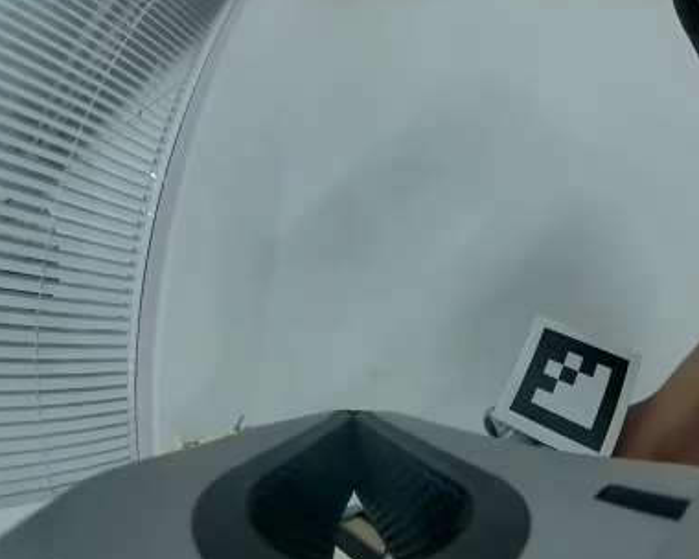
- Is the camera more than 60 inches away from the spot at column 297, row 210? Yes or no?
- No
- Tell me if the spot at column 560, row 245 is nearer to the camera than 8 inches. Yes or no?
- No
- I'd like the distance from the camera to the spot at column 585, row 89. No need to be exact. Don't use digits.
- Sixteen inches
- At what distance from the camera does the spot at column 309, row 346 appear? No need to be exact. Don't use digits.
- Twenty-five inches
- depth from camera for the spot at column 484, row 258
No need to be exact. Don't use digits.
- Nineteen inches
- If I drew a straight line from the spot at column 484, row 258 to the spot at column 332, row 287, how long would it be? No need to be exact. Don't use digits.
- Thirteen inches
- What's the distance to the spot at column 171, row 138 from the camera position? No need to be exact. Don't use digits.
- Eighteen inches
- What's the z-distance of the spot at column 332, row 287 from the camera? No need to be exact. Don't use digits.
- Twenty-four inches
